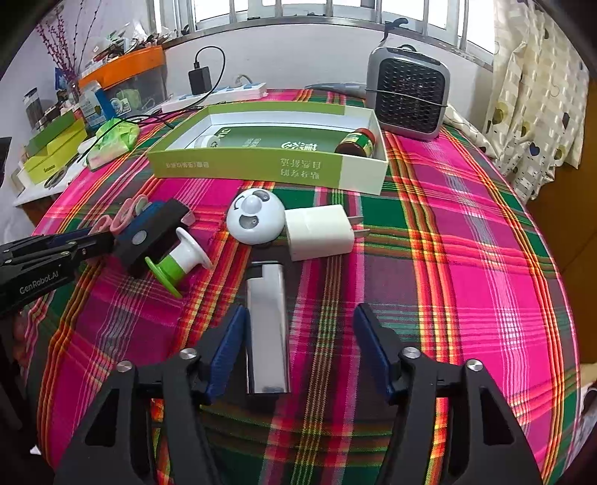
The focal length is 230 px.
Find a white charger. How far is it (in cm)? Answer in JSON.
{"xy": [319, 232], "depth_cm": 13.5}
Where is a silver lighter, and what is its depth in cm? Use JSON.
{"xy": [267, 328], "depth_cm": 10.6}
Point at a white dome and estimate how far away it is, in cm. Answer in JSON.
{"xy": [254, 216], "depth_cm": 14.8}
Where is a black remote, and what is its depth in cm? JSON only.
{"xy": [149, 235], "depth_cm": 13.6}
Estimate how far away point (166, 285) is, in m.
0.11
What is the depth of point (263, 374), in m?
0.09
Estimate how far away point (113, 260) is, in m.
0.15
